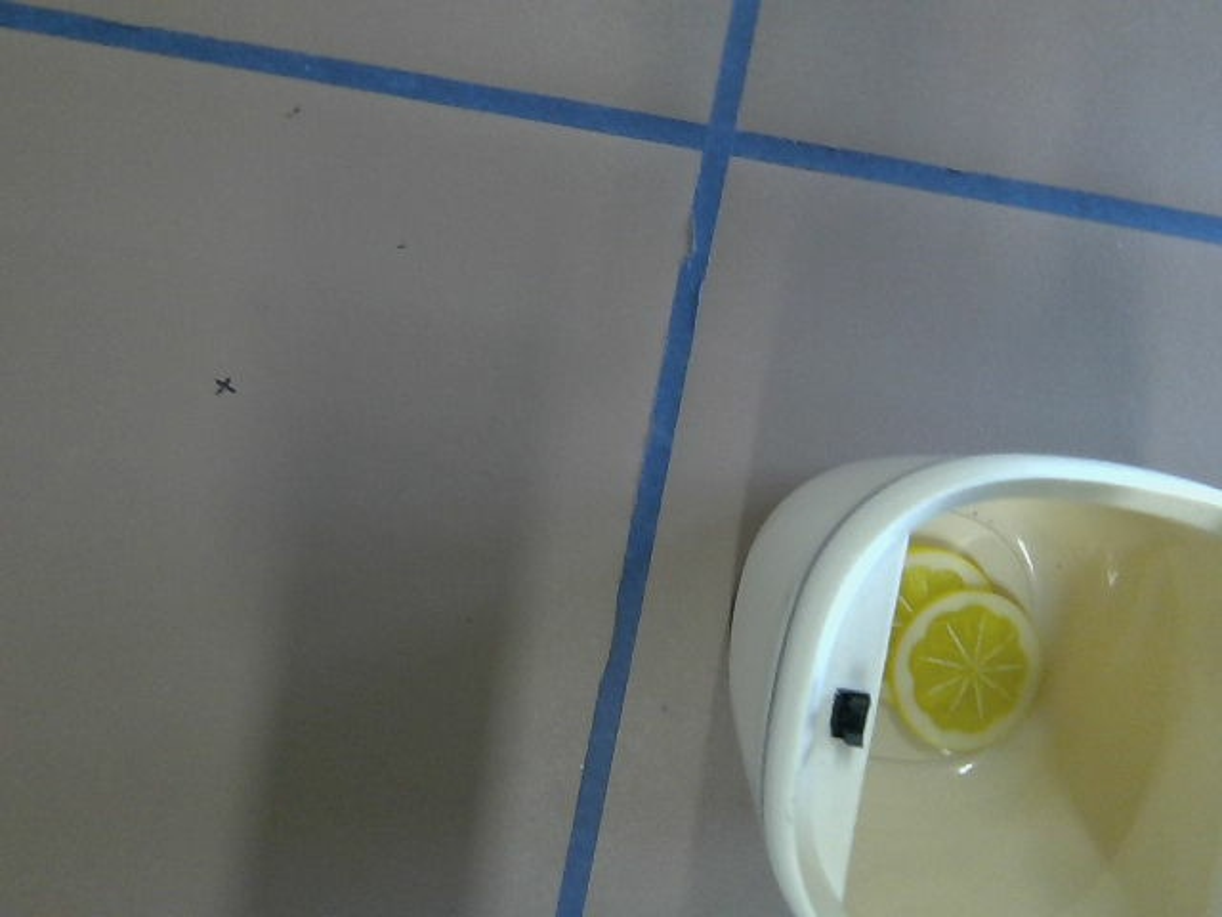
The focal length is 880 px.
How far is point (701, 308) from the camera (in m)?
0.333
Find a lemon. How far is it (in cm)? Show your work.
Pixel: (965, 673)
Opposite edges: (909, 726), (1022, 612)
Size in pixels = √((1022 − 909)² + (726 − 612)²) = 161 px
Physical size ≈ 5.9 cm
Distance from the camera = focal length × physical size ÷ size in pixels = 880 × 5.9 ÷ 161 = 32.2 cm
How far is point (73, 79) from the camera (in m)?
0.334
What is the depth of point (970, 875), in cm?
30.2
